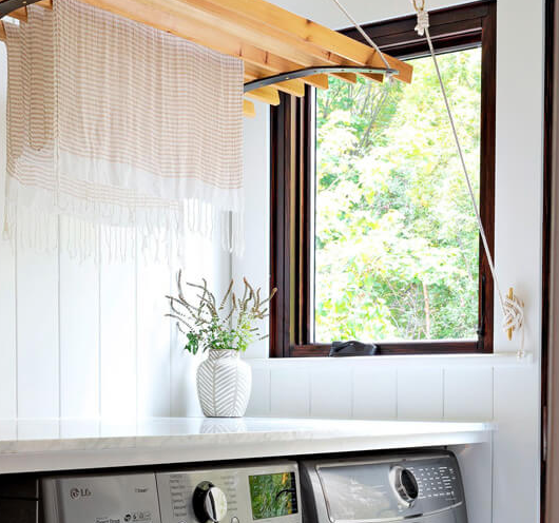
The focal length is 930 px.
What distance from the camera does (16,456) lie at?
1.42 metres

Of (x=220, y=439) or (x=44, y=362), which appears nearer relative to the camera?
(x=220, y=439)

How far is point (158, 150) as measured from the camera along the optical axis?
7.31ft

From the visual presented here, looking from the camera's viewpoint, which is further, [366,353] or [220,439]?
[366,353]

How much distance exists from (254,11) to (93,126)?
45 centimetres

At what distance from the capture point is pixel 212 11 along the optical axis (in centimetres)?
204

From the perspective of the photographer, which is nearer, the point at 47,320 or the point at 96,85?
the point at 96,85

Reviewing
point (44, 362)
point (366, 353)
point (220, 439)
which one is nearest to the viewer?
point (220, 439)

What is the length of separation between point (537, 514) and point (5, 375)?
1487mm

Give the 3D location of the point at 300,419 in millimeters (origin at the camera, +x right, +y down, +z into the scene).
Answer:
(61, 476, 2831)

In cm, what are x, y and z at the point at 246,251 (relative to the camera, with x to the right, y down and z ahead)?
(-12, -4, 325)

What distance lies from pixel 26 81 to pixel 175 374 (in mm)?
1306

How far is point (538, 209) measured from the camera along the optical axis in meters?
2.66

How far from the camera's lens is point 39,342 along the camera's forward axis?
253 centimetres

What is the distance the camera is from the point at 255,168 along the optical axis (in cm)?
324

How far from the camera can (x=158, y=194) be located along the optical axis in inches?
88.1

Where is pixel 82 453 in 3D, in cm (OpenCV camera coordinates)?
(-32, 31, 152)

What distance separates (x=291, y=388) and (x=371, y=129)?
2.94ft

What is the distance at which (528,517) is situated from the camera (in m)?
2.60

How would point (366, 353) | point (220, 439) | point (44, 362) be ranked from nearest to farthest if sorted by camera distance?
point (220, 439), point (44, 362), point (366, 353)

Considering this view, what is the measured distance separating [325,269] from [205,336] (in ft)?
1.55

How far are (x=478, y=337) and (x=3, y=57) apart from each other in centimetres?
159

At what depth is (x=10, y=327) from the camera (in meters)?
2.44
